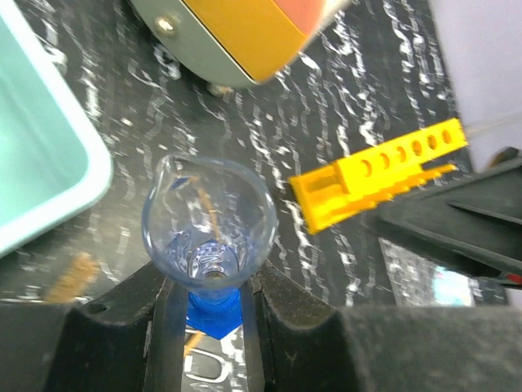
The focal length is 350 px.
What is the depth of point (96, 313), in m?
0.07
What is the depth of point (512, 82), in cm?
58.2
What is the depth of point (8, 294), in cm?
32.6
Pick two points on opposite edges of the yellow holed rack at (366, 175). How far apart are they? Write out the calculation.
Actual size ≈ 24.8 cm
Edge pixels: (301, 206), (466, 141)
Size in the image = √((466 - 301)² + (206 - 141)²) = 177 px
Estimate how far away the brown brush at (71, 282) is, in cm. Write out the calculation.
Actual size ≈ 2.5 cm
Edge pixels: (62, 274), (83, 291)
Size in the image = √((83 - 62)² + (291 - 274)²) = 27 px
Depth = focal length × actual size / size in the image = 350 × 2.5 / 27 = 32.4 cm
